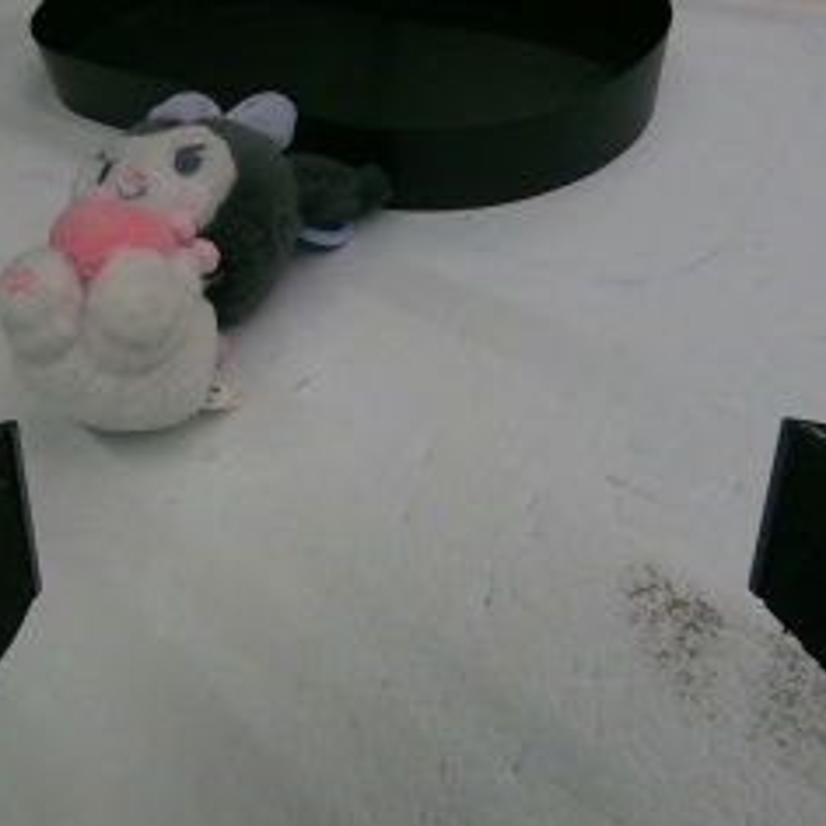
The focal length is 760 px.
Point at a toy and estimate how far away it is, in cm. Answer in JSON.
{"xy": [201, 162], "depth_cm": 20.2}
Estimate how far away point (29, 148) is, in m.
0.334
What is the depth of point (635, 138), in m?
0.264
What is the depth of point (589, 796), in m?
0.134
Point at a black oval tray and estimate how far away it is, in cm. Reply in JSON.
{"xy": [488, 96], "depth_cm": 30.0}
